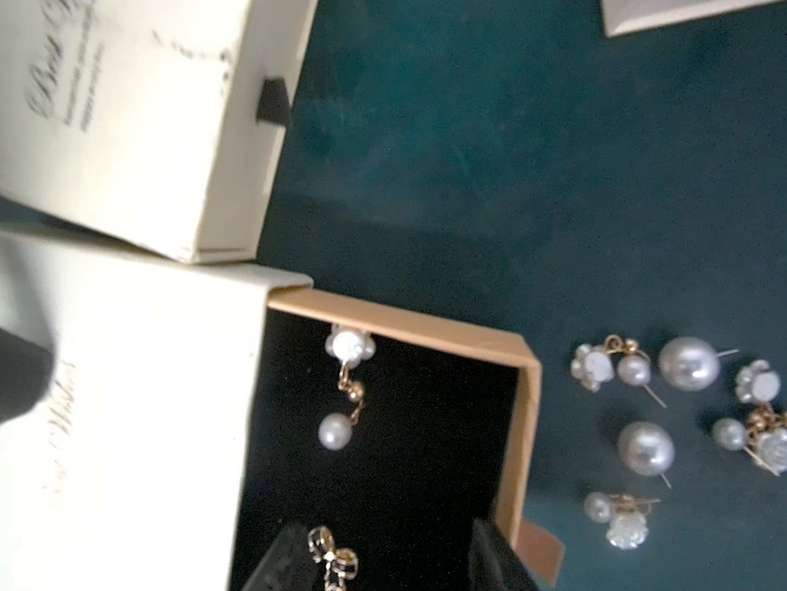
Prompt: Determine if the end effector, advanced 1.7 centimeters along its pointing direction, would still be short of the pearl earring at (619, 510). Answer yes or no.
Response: yes

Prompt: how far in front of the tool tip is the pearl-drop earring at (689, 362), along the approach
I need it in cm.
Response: around 3.8 centimeters

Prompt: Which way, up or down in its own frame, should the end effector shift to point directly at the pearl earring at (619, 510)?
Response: down

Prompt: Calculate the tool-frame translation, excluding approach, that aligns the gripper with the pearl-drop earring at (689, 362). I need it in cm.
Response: right: 8.5 centimeters, then up: 2.1 centimeters

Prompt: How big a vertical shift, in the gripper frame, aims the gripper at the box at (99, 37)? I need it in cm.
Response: up: 9.4 centimeters

